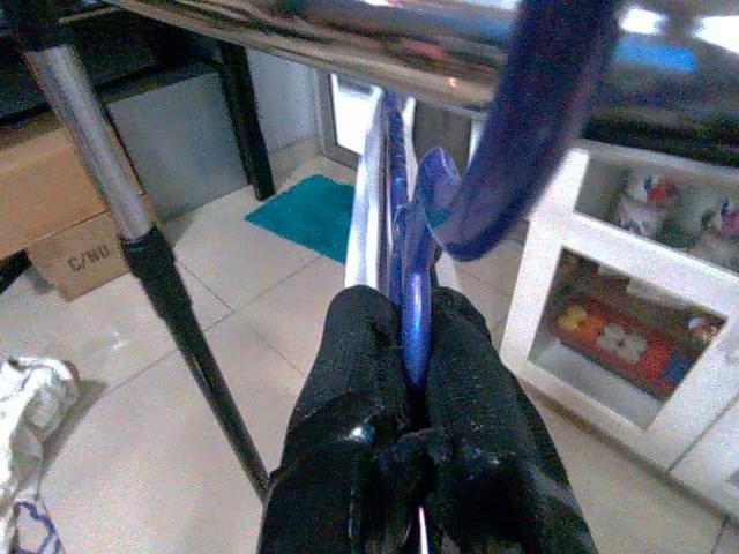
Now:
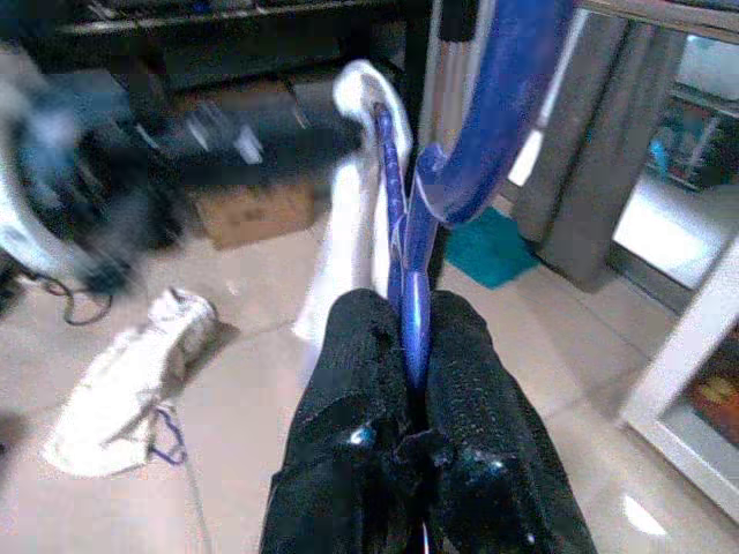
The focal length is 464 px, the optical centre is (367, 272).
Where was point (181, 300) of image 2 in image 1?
[23, 370]
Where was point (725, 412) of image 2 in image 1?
[583, 335]
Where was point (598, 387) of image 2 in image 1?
hidden
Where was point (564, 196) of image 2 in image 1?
hidden
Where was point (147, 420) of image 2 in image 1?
[5, 520]
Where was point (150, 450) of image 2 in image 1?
[14, 552]
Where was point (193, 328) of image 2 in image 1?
[39, 400]
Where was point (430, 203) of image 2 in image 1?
moved
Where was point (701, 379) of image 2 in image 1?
[554, 309]
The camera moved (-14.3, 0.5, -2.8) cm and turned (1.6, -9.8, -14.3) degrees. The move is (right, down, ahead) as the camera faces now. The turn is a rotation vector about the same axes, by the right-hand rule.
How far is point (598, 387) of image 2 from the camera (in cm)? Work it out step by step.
Same point in image 1: hidden, so can't triangulate
Estimated depth ≈ 101.0 cm
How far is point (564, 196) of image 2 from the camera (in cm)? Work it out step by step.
Same point in image 1: hidden, so can't triangulate
Estimated depth ≈ 110.0 cm
